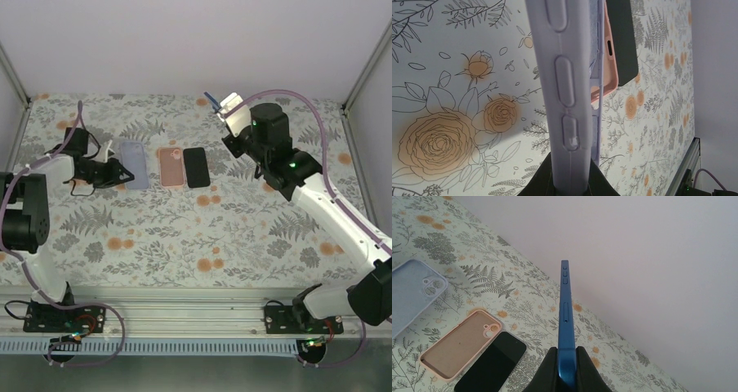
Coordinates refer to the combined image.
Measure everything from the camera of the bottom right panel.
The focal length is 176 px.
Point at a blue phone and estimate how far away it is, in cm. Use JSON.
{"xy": [565, 318], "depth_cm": 10.1}
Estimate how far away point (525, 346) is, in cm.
40.7
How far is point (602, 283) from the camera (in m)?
0.513
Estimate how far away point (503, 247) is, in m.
0.594
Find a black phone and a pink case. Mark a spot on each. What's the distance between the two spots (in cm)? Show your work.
Black phone: pixel (492, 364), depth ≈ 35.9 cm
Pink case: pixel (457, 349), depth ≈ 35.1 cm
Gap across the image ≈ 7.5 cm
Depth gap = 35.9 − 35.1 = 0.8 cm
Straight-line distance = √(gap across the image² + depth gap²) = √(7.5² + 0.8²) = 7.5 cm
